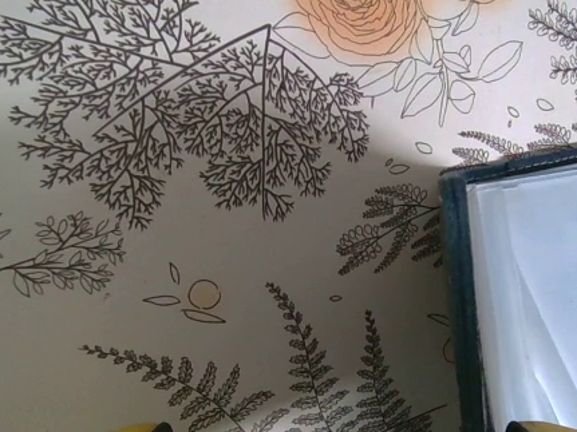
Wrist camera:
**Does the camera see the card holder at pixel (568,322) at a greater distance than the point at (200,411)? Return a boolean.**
true

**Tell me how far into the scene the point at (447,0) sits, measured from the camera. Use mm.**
It's about 151 millimetres away.

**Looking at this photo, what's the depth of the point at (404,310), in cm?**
Maybe 14.0 centimetres.

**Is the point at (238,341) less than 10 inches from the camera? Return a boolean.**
true

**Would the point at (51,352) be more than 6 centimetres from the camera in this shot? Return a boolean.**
true

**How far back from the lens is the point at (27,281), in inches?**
Roughly 4.4 inches.

